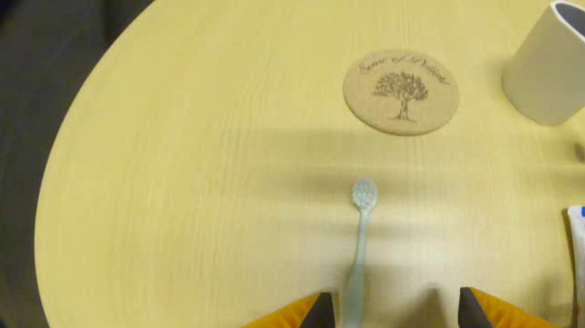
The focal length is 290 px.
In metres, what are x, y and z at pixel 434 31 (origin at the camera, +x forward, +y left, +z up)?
(0.255, -0.139, 0.168)

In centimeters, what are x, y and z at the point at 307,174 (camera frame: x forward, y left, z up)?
(20.0, -1.0, -0.8)

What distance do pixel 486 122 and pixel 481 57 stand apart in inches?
3.92

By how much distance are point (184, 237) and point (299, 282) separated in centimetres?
9.3

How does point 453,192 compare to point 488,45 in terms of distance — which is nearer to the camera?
point 453,192

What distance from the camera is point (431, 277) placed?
15.2 centimetres

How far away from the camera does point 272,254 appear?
180mm

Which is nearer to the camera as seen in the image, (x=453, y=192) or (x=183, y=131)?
(x=453, y=192)

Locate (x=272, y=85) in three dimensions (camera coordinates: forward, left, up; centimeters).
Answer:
(24.5, 2.1, 7.6)

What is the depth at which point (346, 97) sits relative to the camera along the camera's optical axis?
0.223 meters

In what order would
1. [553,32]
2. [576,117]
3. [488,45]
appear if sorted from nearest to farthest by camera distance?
1. [553,32]
2. [576,117]
3. [488,45]

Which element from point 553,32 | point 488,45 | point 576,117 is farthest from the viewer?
point 488,45

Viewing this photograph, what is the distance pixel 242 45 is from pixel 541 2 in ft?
1.585

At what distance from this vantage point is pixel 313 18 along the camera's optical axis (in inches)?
11.50

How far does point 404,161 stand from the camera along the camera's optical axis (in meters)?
0.191

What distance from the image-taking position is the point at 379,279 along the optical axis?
0.159 metres

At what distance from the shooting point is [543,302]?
0.121 meters

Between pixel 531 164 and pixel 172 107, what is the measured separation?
324 millimetres

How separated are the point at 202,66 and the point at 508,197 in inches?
12.22

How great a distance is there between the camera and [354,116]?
0.216 meters

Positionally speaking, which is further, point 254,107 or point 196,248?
point 254,107

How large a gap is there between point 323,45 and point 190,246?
0.758 feet

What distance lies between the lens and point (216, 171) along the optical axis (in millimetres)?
216
